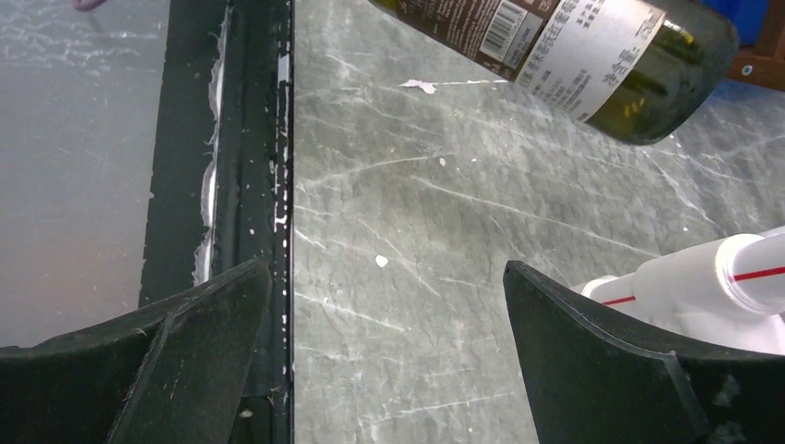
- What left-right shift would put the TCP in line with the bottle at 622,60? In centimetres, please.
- right by 11.1 cm
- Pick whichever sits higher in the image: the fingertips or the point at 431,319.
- the fingertips
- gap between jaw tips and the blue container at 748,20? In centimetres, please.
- 40.9 cm
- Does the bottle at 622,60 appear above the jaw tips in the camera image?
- yes
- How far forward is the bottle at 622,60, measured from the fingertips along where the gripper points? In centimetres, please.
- 9.9 cm
